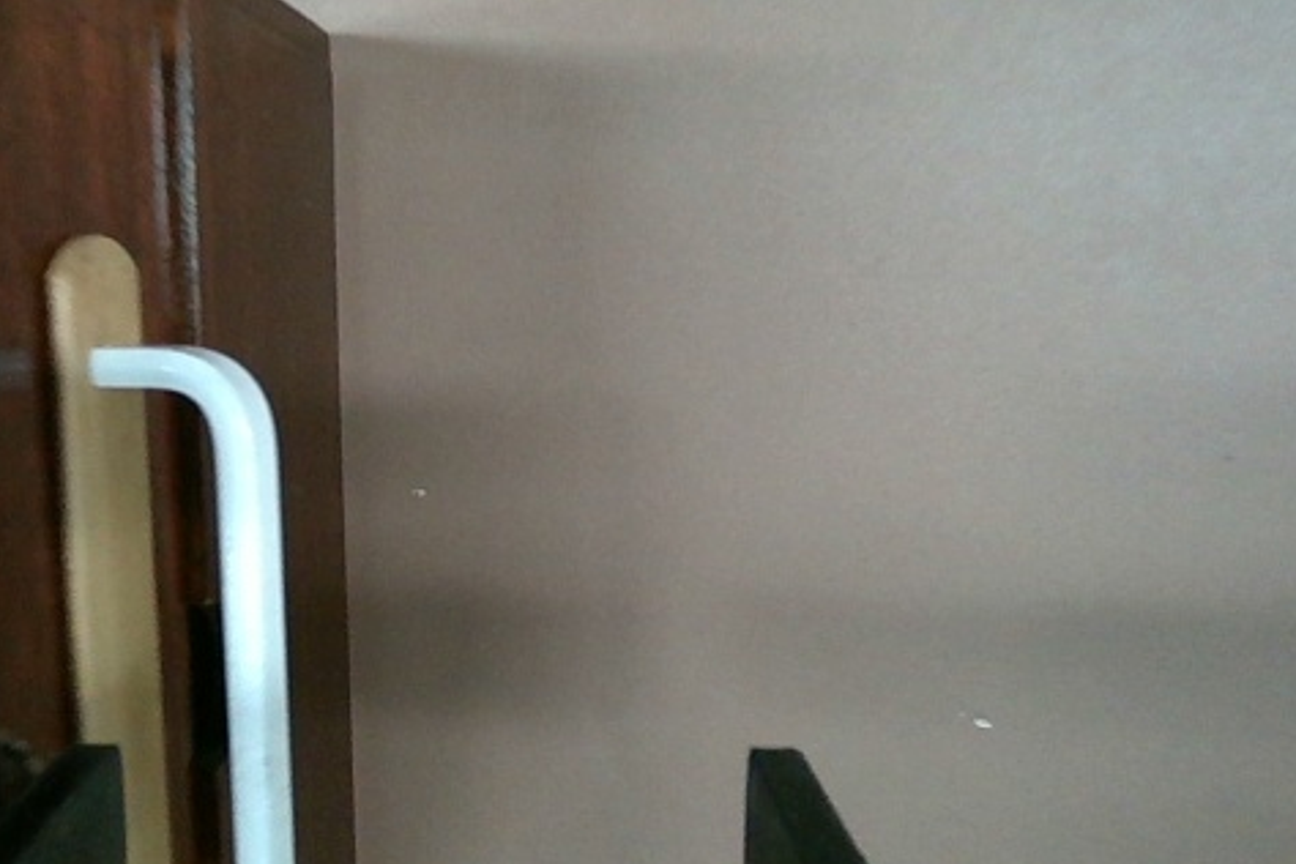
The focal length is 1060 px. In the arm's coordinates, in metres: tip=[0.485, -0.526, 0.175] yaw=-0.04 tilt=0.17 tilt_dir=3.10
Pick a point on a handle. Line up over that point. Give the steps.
Handle: at (252, 693)
Spot straight below the gripper: (564, 543)
Gap right in the image ≈ -0.041 m
Gap up in the image ≈ 0.005 m, ignoring height (the point only appears below the landing spot because of the viewpoint)
Image right, in the arm's axes = (cos(yaw), sin(yaw)) = (cos(-0.04), sin(-0.04)) = (0.999, -0.040)
Image up, in the arm's axes = (-sin(yaw), cos(yaw)) = (0.040, 0.999)
Move = gap right × image right + gap up × image up = -0.041 × (0.999, -0.040) + 0.005 × (0.040, 0.999) = (-0.041, 0.007) m
Target = tip + move = (0.485, -0.526) + (-0.041, 0.007) = (0.444, -0.519) m
Distance to move = √((-0.041)² + 0.007²) = 0.042 m
Lined up already (within 0.02 m)? 0.042 ≥ 0.02, so no
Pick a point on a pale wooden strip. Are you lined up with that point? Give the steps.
Pale wooden strip: at (108, 635)
Spot straight below the gripper: (564, 543)
Gap right in the image ≈ -0.068 m
Gap up in the image ≈ 0.016 m, ignoring height (the point only appears below the landing spot because of the viewpoint)
Image right, in the arm's axes = (cos(yaw), sin(yaw)) = (cos(-0.04), sin(-0.04)) = (0.999, -0.040)
Image up, in the arm's axes = (-sin(yaw), cos(yaw)) = (0.040, 0.999)
Move = gap right × image right + gap up × image up = -0.068 × (0.999, -0.040) + 0.016 × (0.040, 0.999) = (-0.067, 0.019) m
Target = tip + move = (0.485, -0.526) + (-0.067, 0.019) = (0.418, -0.507) m
Distance to move = √((-0.067)² + 0.019²) = 0.070 m
Lined up (within 0.02 m)? 0.070 ≥ 0.02, so no
